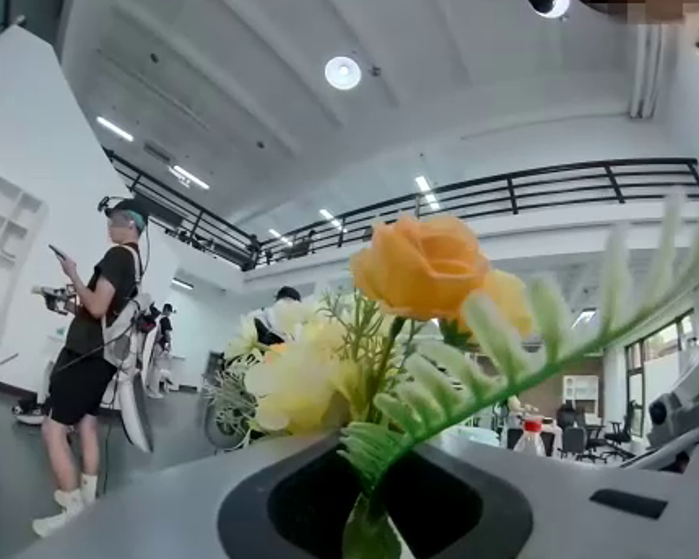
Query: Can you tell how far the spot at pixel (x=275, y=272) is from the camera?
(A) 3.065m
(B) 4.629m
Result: (B) 4.629m
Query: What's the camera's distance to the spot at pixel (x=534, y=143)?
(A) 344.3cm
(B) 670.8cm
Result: (A) 344.3cm
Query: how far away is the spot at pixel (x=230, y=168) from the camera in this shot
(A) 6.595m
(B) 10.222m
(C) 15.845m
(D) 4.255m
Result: (A) 6.595m
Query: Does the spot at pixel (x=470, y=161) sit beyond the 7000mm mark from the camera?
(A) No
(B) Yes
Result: (A) No
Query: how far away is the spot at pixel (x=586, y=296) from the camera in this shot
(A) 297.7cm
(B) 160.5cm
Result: (A) 297.7cm
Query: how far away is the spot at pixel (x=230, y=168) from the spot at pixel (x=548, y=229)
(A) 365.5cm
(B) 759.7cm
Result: (B) 759.7cm
